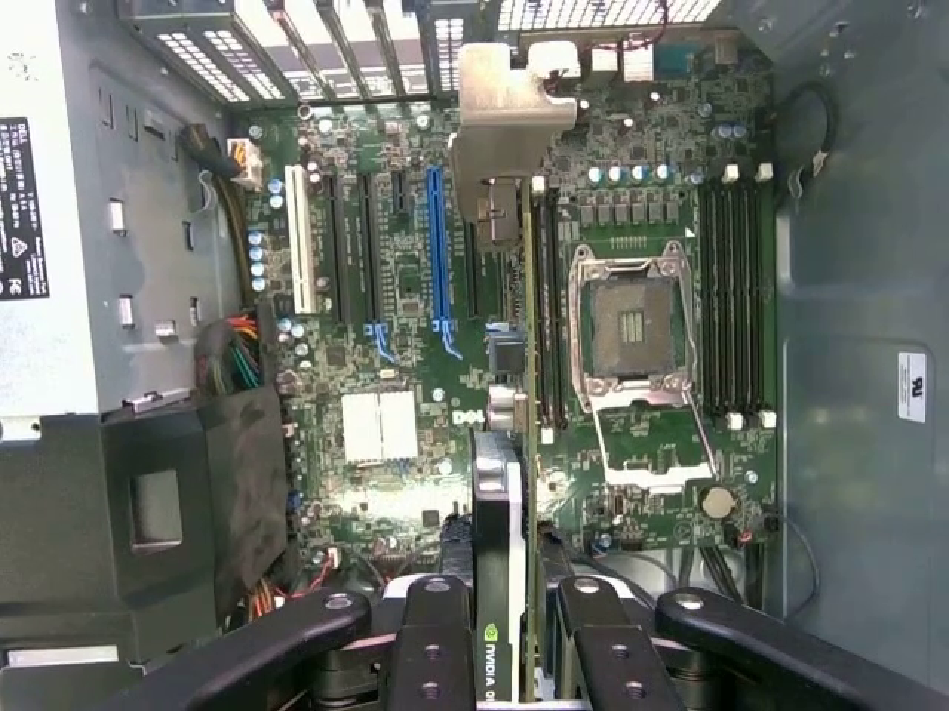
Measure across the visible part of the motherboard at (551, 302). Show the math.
True span ~ 30.4 cm
Endpoints: (278, 314), (773, 293)
Span in pixels = sqrt((773 - 278)**2 + (314 - 293)**2) = 495 px
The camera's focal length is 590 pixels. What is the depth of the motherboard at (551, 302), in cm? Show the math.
Distance = focal length * true span / span in pixels = 590 * 30.4 / 495 = 36.2 cm
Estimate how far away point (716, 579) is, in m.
0.39
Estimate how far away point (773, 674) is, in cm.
8.4
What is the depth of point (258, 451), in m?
0.30
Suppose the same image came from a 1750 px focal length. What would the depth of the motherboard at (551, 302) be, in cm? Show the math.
Distance = focal length * true span / span in pixels = 1750 * 30.4 / 495 = 107.5 cm
